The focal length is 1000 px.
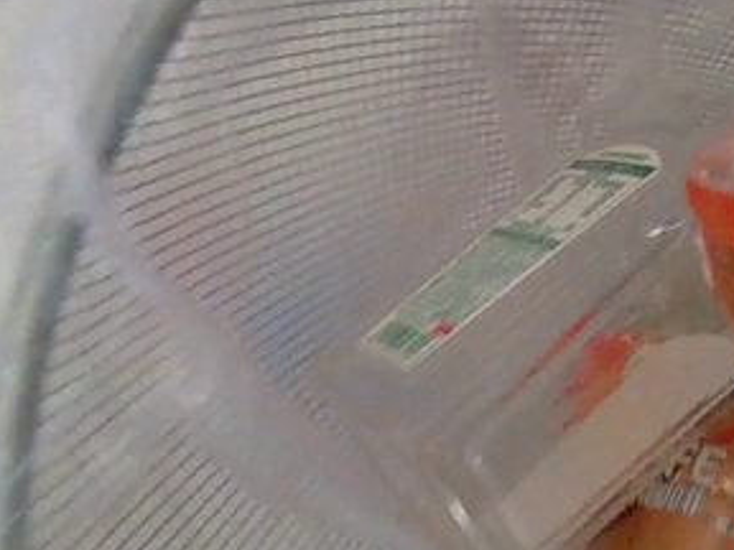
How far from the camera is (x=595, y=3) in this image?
210 mm

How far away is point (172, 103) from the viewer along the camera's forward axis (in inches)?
6.73

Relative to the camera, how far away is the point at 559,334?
21.3cm

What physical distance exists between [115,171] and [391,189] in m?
0.062

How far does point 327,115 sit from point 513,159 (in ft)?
0.180

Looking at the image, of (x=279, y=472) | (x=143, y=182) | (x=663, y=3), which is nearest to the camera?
(x=143, y=182)

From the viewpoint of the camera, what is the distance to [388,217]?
21.2cm

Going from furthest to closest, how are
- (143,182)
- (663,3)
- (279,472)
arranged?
(663,3) > (279,472) > (143,182)

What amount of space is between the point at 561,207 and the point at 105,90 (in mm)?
99

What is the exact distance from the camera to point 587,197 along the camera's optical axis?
21.6 centimetres

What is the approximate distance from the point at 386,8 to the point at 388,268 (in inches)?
2.22

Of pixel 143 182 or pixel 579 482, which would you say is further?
pixel 579 482

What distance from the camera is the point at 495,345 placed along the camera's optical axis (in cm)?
20.7

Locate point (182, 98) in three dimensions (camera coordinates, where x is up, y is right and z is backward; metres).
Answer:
(0.030, -0.031, -0.172)

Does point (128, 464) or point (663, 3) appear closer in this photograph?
point (128, 464)

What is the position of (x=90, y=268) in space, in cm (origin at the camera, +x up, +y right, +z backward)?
(0.1, -4.5, -16.8)

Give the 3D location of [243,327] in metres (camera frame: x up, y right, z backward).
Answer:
(-0.010, -0.022, -0.188)

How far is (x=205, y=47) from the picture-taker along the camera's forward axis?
17.1cm

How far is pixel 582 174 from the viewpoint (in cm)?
22.2

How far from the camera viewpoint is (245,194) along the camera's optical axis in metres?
0.185

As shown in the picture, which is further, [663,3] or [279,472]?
[663,3]

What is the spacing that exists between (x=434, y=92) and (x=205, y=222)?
0.185 ft

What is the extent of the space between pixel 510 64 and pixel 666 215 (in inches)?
1.91
